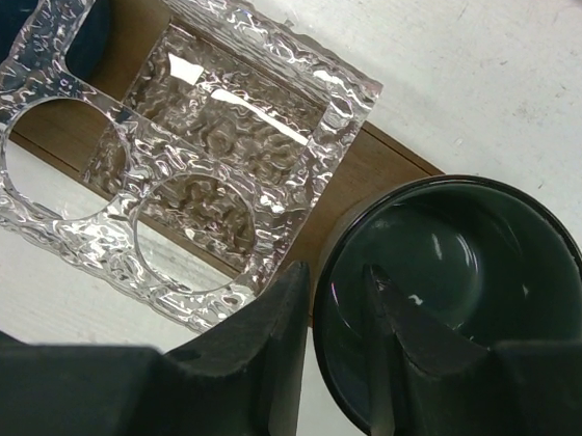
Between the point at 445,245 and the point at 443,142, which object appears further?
the point at 443,142

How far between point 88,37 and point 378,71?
0.139 m

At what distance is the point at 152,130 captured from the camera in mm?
142

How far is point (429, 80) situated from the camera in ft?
0.789

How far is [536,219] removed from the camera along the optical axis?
5.23 inches

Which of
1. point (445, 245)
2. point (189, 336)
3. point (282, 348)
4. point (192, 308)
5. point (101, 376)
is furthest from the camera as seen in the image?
point (189, 336)

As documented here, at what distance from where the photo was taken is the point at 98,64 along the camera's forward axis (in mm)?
223

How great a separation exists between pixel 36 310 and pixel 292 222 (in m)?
0.189

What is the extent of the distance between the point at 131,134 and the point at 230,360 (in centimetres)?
9.4

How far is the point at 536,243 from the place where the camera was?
0.468ft

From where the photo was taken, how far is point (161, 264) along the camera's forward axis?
25.4 centimetres

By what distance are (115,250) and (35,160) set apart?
0.141m

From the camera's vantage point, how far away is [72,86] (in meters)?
0.142

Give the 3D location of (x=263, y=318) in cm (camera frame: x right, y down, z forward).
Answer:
(-0.6, 2.1, 9.6)

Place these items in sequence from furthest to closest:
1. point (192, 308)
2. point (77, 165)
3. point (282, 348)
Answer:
1. point (77, 165)
2. point (192, 308)
3. point (282, 348)

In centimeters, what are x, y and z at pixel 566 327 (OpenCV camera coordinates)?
(9.0, 3.6, 13.7)

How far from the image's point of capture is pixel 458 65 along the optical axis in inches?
9.41

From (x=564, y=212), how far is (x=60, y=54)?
250 mm

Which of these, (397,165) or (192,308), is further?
(397,165)

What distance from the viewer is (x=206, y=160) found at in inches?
5.57

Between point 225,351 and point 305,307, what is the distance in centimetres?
5.8

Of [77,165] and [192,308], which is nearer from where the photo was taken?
[192,308]

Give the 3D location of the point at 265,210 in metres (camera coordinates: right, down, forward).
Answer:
(-0.007, -0.002, 0.140)
